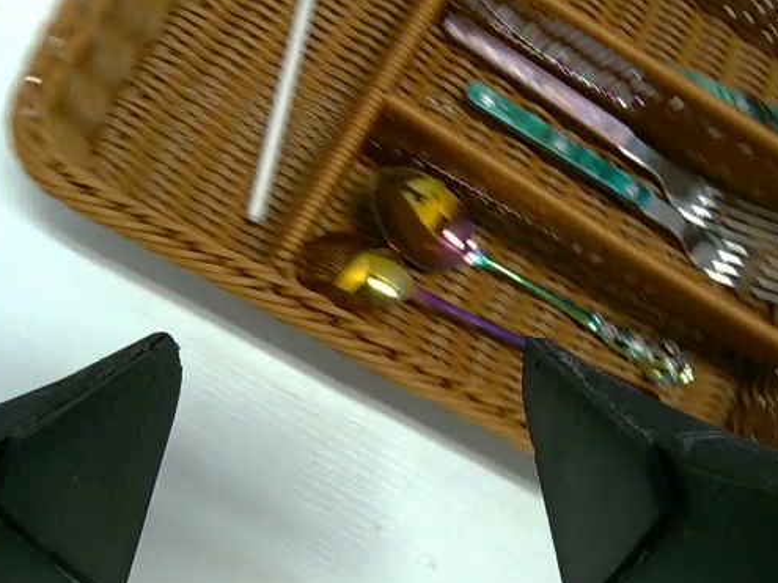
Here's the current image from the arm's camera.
(1) Splitting the image with a vertical line between the iridescent spoon located at <425, 223> and the white stick located at <261, 189>, is the white stick located at <261, 189> in the right or left part? Answer in JSON.
Solution: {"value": "left"}
(2) To tow the white stick located at <261, 189> over to the iridescent spoon located at <425, 223>, which way should the robot drag it, left or right? Answer in JSON.
Solution: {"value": "right"}
